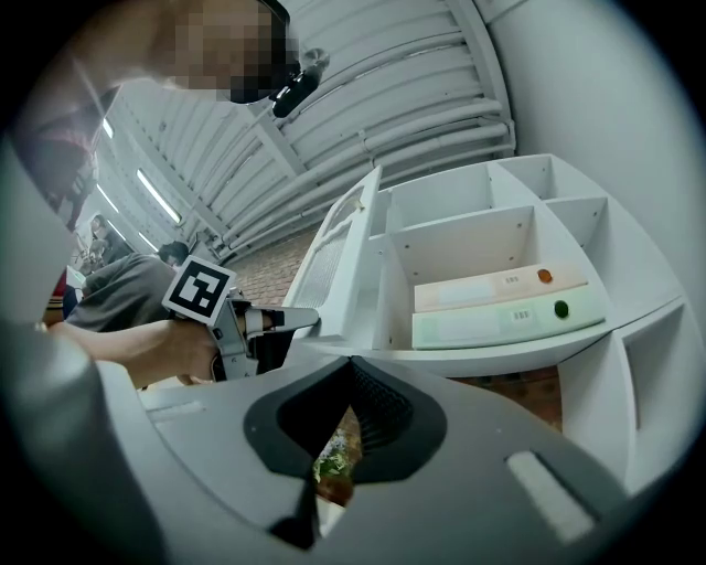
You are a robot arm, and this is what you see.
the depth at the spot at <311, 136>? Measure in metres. approximately 1.248 metres
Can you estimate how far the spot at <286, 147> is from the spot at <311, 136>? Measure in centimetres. approximately 26.6 centimetres
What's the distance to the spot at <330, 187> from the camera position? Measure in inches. approximately 49.8 inches
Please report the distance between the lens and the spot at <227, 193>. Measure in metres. approximately 1.857 metres
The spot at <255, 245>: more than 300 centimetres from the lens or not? nope
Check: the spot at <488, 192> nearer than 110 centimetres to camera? yep
